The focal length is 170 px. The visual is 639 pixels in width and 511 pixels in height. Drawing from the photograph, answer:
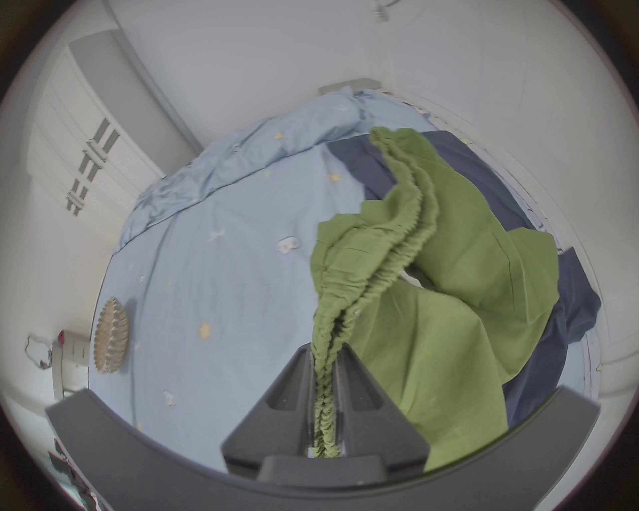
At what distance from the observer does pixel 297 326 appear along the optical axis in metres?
0.247

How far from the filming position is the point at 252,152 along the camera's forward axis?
1.628 ft

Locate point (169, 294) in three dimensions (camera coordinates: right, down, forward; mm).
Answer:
(-396, 103, 361)

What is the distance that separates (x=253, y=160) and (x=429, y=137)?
533 mm

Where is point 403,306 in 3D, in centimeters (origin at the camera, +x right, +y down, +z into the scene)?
(9.0, 5.3, 16.7)

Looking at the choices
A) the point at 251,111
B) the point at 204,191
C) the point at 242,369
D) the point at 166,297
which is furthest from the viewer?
the point at 251,111

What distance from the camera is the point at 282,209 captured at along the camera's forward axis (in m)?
0.378

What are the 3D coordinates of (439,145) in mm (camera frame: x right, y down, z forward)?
(312, -286, 340)

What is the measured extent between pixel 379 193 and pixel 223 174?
516mm

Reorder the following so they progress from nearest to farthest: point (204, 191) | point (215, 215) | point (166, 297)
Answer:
point (166, 297), point (215, 215), point (204, 191)

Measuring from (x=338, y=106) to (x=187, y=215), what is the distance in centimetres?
64.9

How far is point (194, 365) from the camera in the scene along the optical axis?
0.254m

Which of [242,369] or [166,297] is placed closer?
[242,369]

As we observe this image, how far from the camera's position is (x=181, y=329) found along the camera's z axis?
0.300m

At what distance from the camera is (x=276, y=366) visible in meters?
0.225

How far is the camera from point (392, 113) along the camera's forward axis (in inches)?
18.89

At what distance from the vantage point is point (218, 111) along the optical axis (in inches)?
39.98

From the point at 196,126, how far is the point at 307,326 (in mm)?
1792

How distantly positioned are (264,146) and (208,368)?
0.610 m

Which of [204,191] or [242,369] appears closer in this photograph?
[242,369]

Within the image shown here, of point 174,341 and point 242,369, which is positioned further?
point 174,341

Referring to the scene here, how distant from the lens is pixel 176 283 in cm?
37.1

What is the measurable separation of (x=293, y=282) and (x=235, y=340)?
14.4 centimetres
